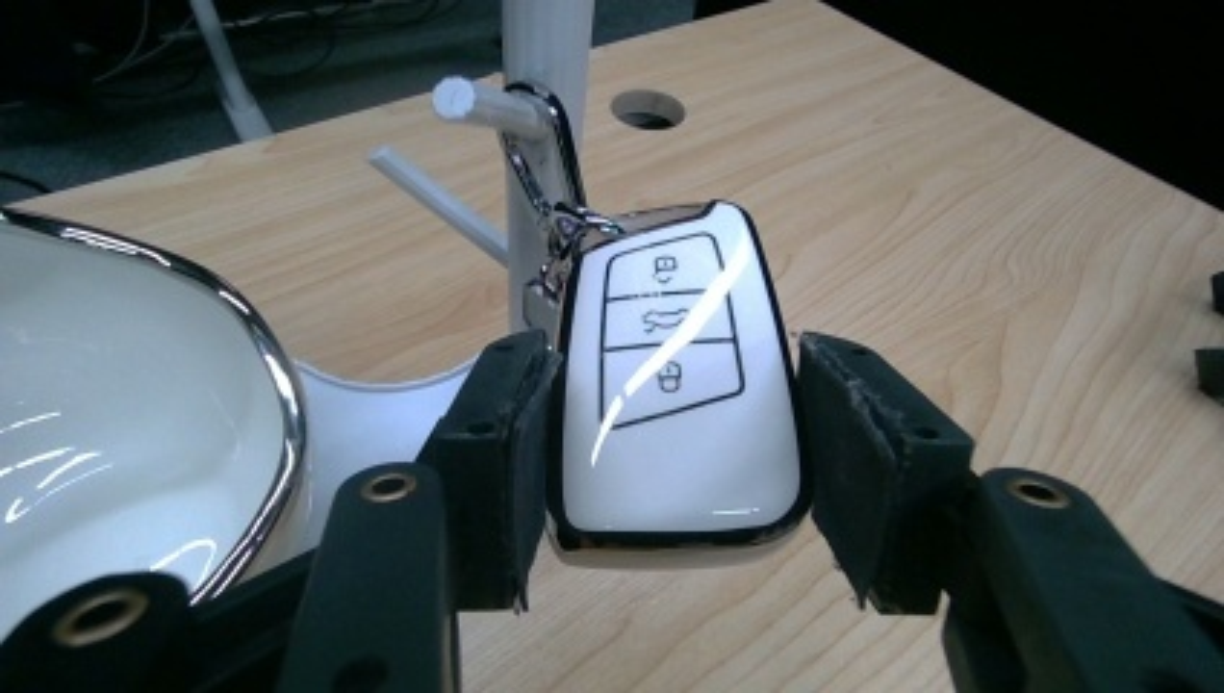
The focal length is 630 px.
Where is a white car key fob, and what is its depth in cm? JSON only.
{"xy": [676, 469], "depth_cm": 8.9}
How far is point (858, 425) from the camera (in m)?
0.079
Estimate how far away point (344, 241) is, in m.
0.309
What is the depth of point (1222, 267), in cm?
36.0
